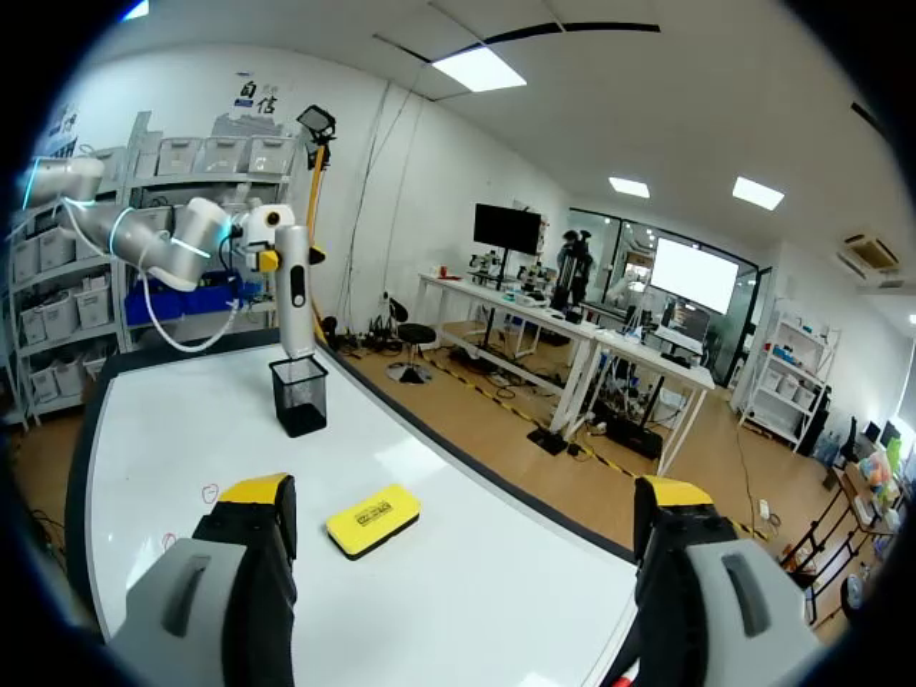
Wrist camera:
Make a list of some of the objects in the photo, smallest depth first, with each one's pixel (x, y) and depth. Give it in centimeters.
yellow whiteboard eraser: [357, 530], 26.0 cm
black mesh pen holder: [298, 384], 37.6 cm
white desk: [699, 379], 127.8 cm
white projection screen: [683, 271], 156.8 cm
black stool: [412, 335], 213.5 cm
black monitor: [518, 231], 233.0 cm

